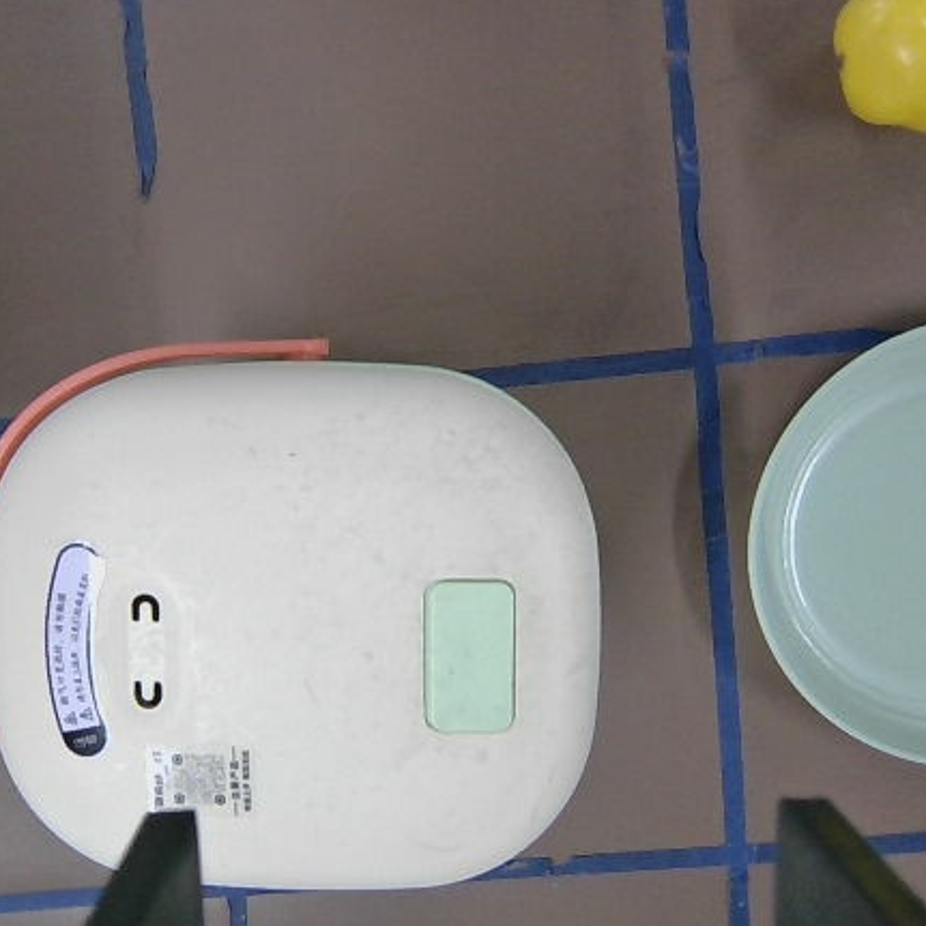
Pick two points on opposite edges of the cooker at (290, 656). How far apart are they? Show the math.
True size ≈ 16.9 cm
Edges: (284, 342), (295, 888)
Size in pixels = √((295 - 284)² + (888 - 342)²) = 546 px
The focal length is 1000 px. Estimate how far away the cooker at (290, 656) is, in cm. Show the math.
Distance = focal length · true size / size in pixels = 1000 · 16.9 / 546 = 31.0 cm
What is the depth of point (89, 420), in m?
0.292
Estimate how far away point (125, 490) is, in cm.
28.7
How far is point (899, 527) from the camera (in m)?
0.444
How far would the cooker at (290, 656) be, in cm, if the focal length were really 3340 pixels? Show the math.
Distance = focal length · true size / size in pixels = 3340 · 16.9 / 546 = 103.4 cm
